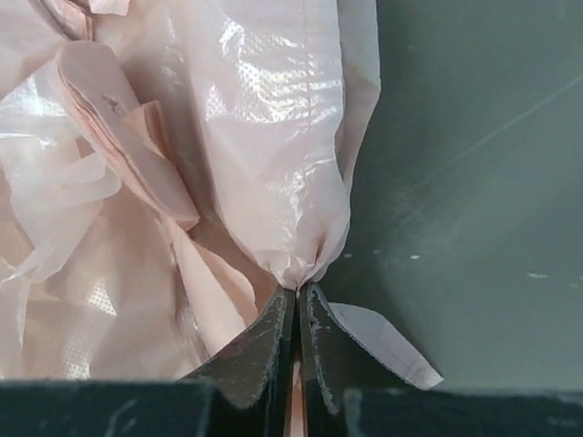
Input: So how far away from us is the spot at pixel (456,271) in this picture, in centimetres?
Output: approx. 19.3 cm
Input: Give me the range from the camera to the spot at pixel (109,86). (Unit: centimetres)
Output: approx. 14.2 cm
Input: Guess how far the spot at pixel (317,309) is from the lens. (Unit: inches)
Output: approx. 4.7 in
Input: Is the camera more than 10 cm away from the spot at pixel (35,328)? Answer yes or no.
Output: yes
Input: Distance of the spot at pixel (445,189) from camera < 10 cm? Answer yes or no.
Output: no
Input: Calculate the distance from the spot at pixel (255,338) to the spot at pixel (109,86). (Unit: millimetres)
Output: approx. 90 mm
